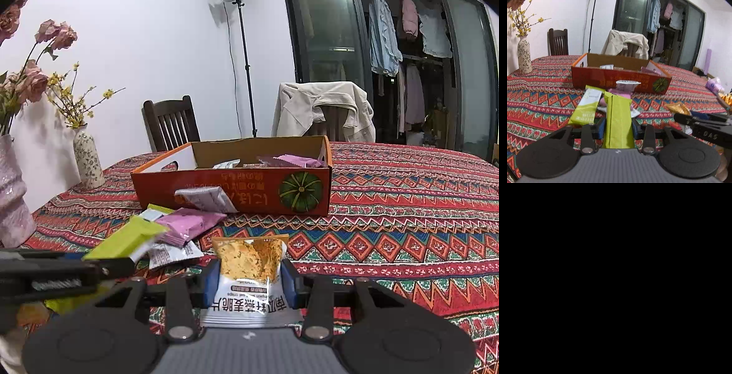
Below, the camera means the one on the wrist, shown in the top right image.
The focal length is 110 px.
**Question:** Is point <673, 82> or is the green packet at <618, 120> the farther one from the camera?
[A] the green packet at <618, 120>
[B] point <673, 82>
**Answer:** [B] point <673, 82>

**Question:** dist the green packet at <618, 120> to point <625, 30>?
[A] 158.5cm
[B] 222.9cm
**Answer:** [B] 222.9cm

**Question:** Nearer to camera: the patterned tablecloth at <542, 87>, or point <682, 150>?
[A] point <682, 150>
[B] the patterned tablecloth at <542, 87>
**Answer:** [A] point <682, 150>

**Question:** Please report the distance between the lens and point <570, 22>.
[A] 100.8cm
[B] 205.6cm
[C] 144.0cm
**Answer:** [A] 100.8cm

**Question:** I'm wondering how far the patterned tablecloth at <542, 87> is from point <570, 22>.
[A] 119.5cm
[B] 247.7cm
**Answer:** [A] 119.5cm

**Question:** distance from camera to point <684, 82>?
[A] 26.6cm
[B] 6.6cm
[C] 53.6cm
[D] 13.2cm
**Answer:** [C] 53.6cm

**Question:** Which one is less deep in the scene, point <625, 30> or point <545, 30>?
[A] point <625, 30>
[B] point <545, 30>
**Answer:** [B] point <545, 30>

**Question:** please estimate depth for point <635, 63>
[A] 10.9cm
[B] 52.2cm
[C] 23.8cm
**Answer:** [B] 52.2cm

